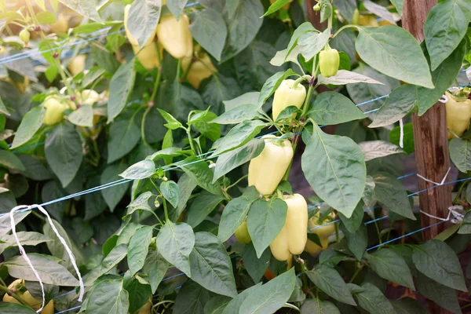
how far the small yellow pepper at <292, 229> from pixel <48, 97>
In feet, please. 2 feet
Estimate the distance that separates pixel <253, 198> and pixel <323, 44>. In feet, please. 1 foot
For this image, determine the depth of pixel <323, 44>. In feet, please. 4 feet
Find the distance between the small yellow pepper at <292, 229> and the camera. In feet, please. 4 feet
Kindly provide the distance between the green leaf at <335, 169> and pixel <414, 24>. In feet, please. 1 foot
